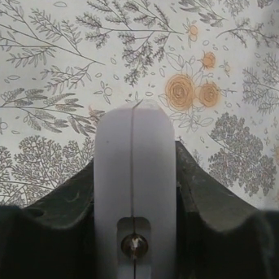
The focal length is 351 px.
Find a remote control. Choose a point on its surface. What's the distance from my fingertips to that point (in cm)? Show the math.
Where the fingertips would meet: pixel (147, 148), depth ≈ 14.9 cm
Remote control: pixel (134, 141), depth ≈ 6.8 cm
Forward = object depth − fingertip depth = 6.8 − 14.9 = -8.1 cm
Right of the fingertips ≈ -0.1 cm
Down from the fingertips ≈ -1.1 cm
Straight-line distance = √(forward² + right² + down²) = √((-8.1)² + (-0.1)² + (-1.1)²) = 8.2 cm
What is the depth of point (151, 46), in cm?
35.5
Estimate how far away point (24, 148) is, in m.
0.28
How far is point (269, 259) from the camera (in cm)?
3.5
